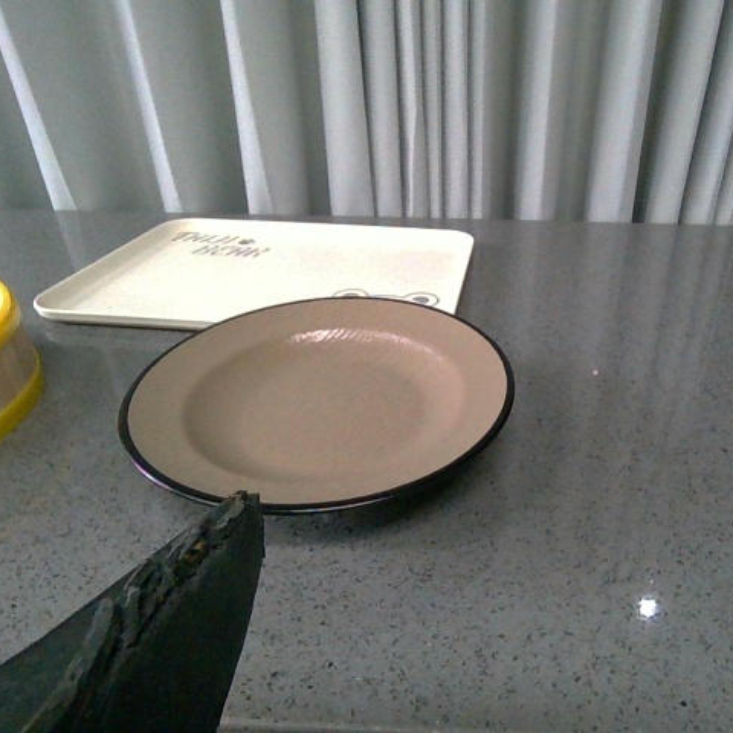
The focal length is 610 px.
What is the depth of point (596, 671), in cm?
25.1
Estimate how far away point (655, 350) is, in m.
0.492
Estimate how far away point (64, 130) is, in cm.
75.7
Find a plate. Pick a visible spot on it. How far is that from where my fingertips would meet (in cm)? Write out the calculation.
Where the fingertips would meet: at (497, 510), depth ≈ 10.0 cm
Plate: at (324, 403), depth ≈ 39.3 cm
Forward = object depth - fingertip depth = 39.3 - 10.0 = 29.3 cm
Right of the fingertips ≈ -8.9 cm
Down from the fingertips ≈ -0.3 cm
Total distance = √(forward² + right² + down²) = √(29.3² + (-8.9)² + (-0.3)²) = 30.6 cm
